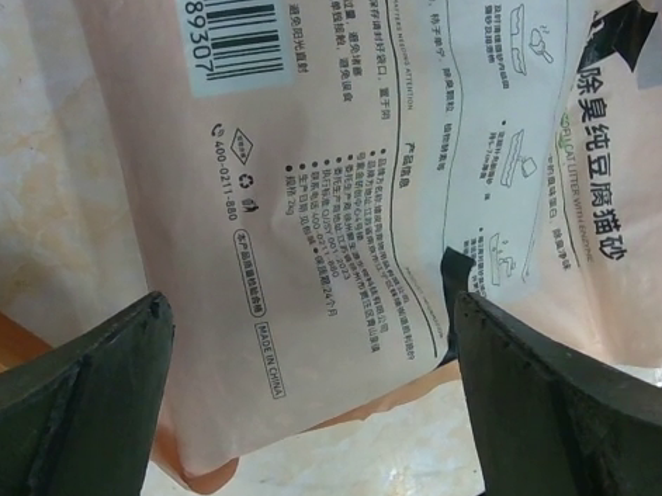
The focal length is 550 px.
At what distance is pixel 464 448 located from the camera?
30.5 cm

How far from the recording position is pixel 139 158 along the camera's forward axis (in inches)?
6.85

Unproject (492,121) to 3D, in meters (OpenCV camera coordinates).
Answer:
(0.058, -0.046, 0.200)

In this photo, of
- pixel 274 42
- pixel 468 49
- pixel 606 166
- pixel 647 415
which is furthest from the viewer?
pixel 606 166

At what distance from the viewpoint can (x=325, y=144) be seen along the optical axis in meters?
0.175

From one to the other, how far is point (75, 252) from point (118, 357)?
0.120m

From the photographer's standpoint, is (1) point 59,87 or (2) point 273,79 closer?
(2) point 273,79

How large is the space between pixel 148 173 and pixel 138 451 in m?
0.090

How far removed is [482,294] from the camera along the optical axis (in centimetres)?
23.6

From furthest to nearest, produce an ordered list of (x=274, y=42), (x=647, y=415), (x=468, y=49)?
(x=468, y=49), (x=274, y=42), (x=647, y=415)

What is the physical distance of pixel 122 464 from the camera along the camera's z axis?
0.110 meters

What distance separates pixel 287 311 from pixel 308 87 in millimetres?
73

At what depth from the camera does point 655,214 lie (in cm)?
25.3

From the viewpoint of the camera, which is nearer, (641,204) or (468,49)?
(468,49)

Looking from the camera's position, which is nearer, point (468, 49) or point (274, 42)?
point (274, 42)

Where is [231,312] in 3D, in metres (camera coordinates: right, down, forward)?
(-0.033, 0.021, 0.183)

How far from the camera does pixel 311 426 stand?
21.3 cm

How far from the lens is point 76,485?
0.089 metres

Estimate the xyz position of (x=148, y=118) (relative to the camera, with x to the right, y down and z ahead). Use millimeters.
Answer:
(-57, -40, 168)

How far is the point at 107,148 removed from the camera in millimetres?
210

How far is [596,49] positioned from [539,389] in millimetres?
207

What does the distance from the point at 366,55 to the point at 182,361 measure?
121 millimetres

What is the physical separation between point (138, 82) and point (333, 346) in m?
0.108
